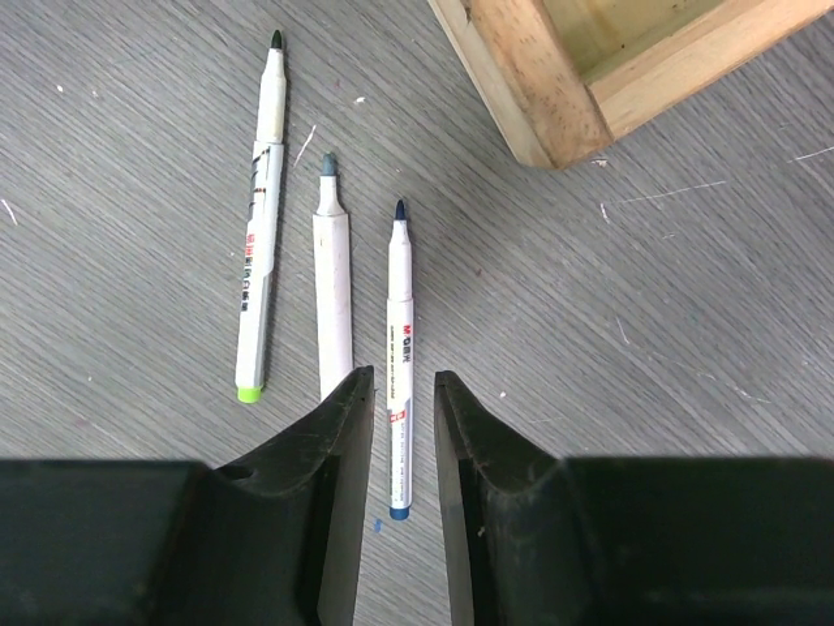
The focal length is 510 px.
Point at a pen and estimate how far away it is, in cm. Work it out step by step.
Position in the image: (267, 155)
Edges: (246, 402), (279, 32)
Size in pixels = sqrt((279 - 246)^2 + (402 - 32)^2) = 371 px
Physical size: about 13.3 cm
Distance = focal length * physical size / size in pixels = 510 * 13.3 / 371 = 18.3 cm
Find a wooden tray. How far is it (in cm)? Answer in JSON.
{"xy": [568, 74], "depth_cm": 12.2}
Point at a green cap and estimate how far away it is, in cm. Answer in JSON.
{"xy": [248, 394], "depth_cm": 20.2}
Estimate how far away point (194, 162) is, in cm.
18.2
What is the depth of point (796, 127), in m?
0.17
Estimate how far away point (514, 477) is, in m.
0.07
